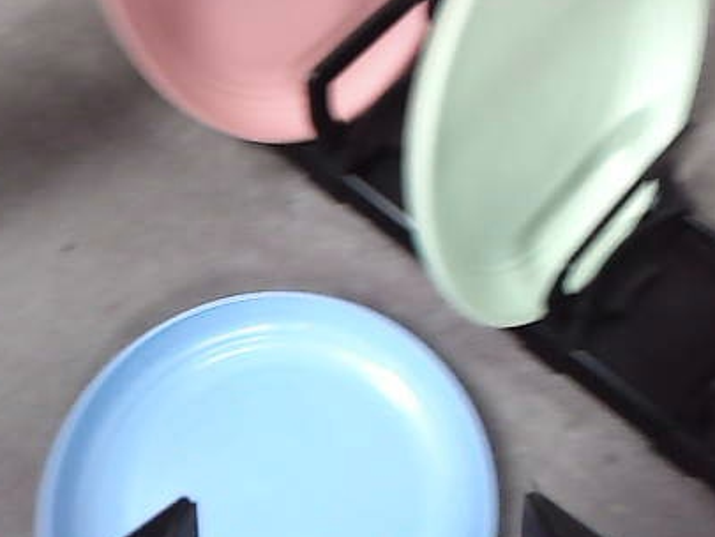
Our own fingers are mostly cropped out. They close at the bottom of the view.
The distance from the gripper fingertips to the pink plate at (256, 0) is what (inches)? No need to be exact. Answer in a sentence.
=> The fingertips are 14 inches from the pink plate at (256, 0).
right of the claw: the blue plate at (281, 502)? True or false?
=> False.
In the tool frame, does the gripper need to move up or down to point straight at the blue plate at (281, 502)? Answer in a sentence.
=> In the gripper's own frame, pointing straight at the blue plate at (281, 502) requires the gripper to move down.
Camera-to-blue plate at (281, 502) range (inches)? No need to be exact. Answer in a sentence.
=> It's roughly 15 inches from the lens.
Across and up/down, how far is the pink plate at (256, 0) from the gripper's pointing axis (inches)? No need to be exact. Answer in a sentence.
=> In the tool frame, pointing the fingers straight at the pink plate at (256, 0) calls for a shift of 2 inches to the left and 3 inches up.
